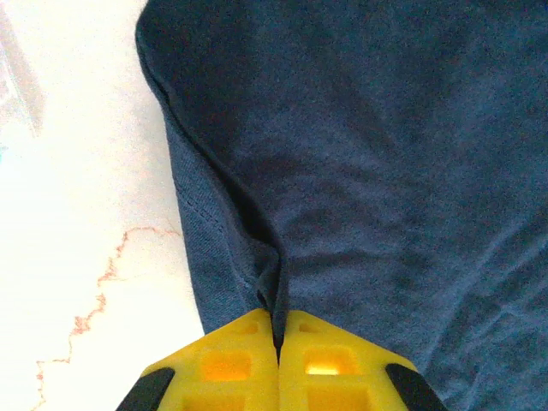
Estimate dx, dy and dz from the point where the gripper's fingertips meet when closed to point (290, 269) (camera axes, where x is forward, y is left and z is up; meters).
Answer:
(0.048, -0.005, 0.008)

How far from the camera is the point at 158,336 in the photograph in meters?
0.135

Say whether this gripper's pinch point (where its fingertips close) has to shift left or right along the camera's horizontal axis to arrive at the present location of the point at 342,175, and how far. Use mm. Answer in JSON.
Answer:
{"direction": "right", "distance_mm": 27}

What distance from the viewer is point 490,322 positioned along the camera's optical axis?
0.182m

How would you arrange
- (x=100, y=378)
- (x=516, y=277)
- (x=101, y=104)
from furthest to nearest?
(x=516, y=277)
(x=100, y=378)
(x=101, y=104)

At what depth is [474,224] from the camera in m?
0.165

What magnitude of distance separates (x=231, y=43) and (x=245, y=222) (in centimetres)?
6.4

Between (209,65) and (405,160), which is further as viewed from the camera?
(405,160)

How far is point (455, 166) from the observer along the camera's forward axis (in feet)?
0.511

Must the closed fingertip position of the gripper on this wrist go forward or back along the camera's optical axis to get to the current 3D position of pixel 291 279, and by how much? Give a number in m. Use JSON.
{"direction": "forward", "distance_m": 0.050}

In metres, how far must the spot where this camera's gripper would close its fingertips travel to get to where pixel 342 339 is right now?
0.025

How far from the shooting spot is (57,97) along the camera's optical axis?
10.8 centimetres

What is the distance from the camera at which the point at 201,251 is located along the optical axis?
5.07 inches

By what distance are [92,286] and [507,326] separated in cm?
21.0

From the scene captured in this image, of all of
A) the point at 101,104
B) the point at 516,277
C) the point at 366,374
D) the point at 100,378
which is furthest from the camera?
the point at 516,277

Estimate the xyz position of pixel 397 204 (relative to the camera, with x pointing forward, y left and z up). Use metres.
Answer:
(0.152, -0.056, 0.000)

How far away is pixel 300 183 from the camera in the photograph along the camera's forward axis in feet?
0.452

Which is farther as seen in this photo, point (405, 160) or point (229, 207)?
point (405, 160)

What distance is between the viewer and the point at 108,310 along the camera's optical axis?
12.8 cm

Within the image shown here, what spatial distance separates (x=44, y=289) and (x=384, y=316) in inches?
5.68

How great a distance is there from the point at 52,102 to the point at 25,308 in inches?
2.91

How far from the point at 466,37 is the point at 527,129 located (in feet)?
0.182

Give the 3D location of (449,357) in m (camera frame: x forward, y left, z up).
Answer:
(0.181, -0.095, -0.083)

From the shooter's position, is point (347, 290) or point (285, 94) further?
point (347, 290)

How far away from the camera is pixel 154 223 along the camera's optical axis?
12.5 centimetres

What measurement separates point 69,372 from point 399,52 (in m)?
0.181

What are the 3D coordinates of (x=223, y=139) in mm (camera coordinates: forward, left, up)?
(126, 19, 24)
